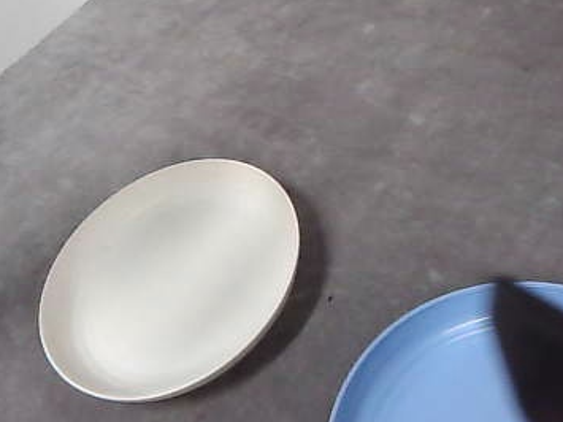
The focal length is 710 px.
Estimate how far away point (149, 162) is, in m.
0.639
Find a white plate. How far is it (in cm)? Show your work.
Pixel: (173, 273)
Edge pixels: (59, 373), (283, 189)
Size in the image = √((283 - 59)² + (373 - 189)²) = 290 px
True size ≈ 19.9 cm
Depth = focal length · true size / size in the image = 710 · 19.9 / 290 = 48.7 cm
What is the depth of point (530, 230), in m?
0.451
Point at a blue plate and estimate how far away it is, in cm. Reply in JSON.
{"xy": [460, 419], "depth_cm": 37.9}
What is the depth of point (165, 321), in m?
0.502
